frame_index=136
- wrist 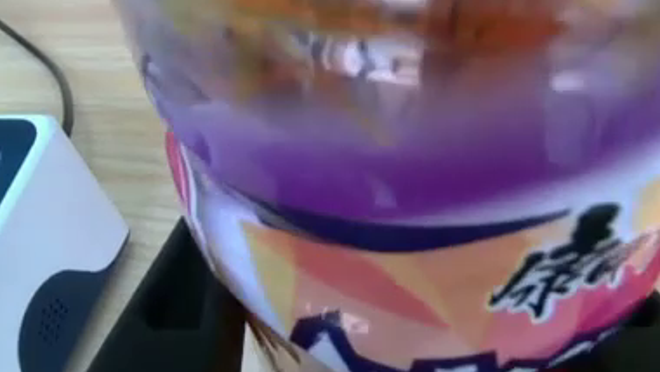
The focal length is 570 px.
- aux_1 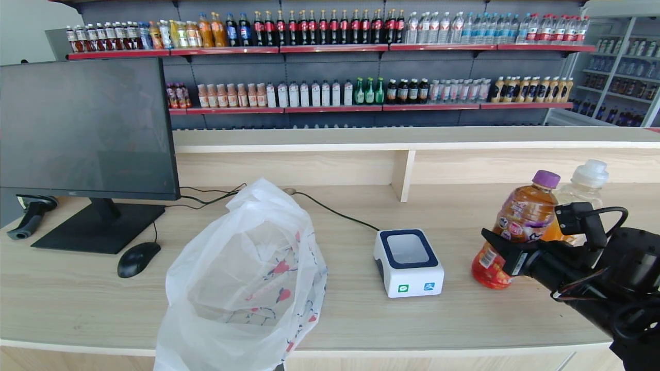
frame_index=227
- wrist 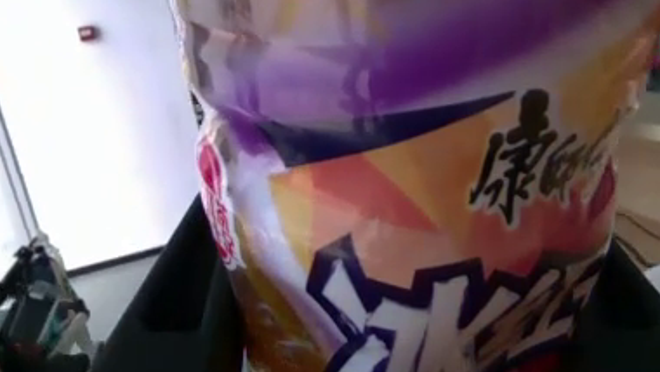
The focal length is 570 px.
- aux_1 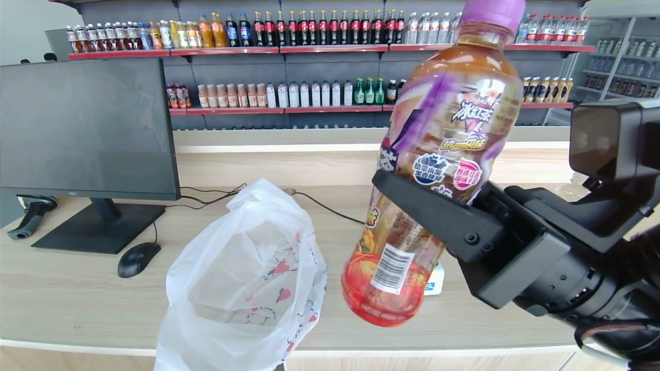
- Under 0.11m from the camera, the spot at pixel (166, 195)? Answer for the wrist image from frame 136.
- No.
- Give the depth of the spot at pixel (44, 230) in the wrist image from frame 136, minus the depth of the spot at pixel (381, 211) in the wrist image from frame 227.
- 0.114m.
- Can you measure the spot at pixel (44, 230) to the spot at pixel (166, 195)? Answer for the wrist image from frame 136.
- 0.071m.
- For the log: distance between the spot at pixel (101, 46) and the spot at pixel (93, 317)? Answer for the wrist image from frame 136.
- 0.191m.
